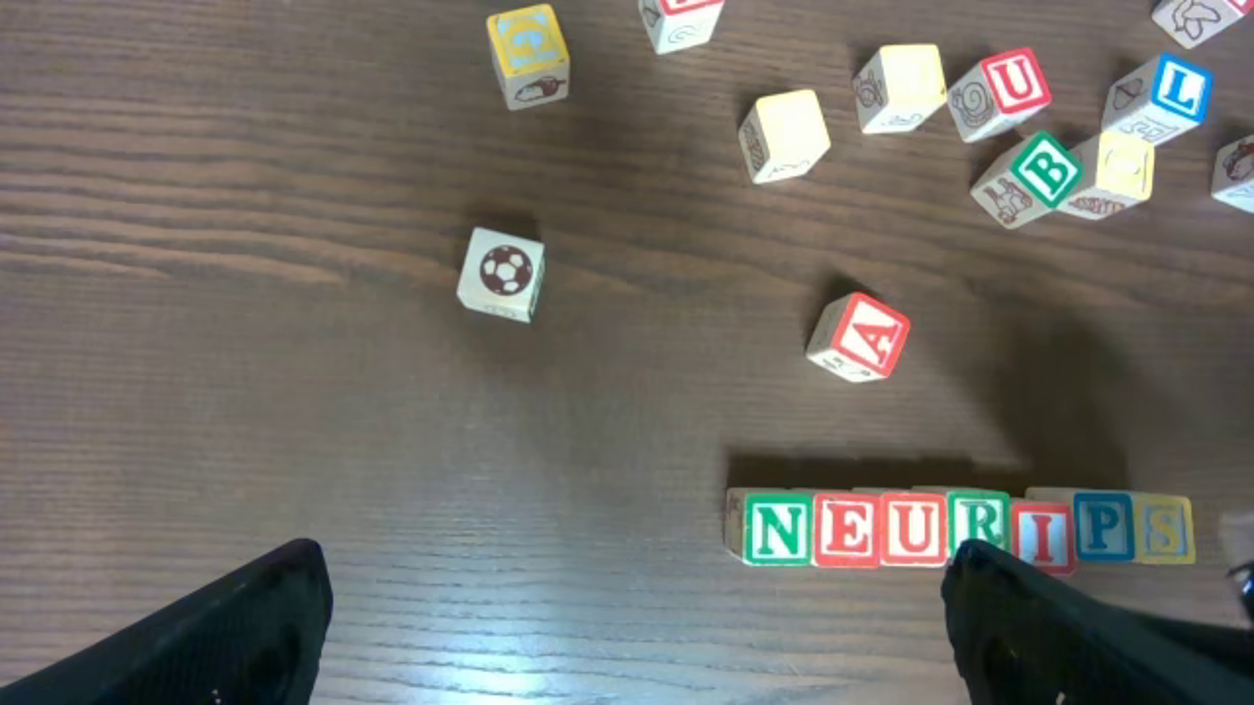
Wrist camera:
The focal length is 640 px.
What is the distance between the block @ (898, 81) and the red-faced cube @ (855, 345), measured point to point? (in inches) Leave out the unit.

5.1

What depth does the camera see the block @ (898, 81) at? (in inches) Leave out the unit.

11.7

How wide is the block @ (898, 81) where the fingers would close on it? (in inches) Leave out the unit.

1.6

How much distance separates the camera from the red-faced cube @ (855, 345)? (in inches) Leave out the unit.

10.9

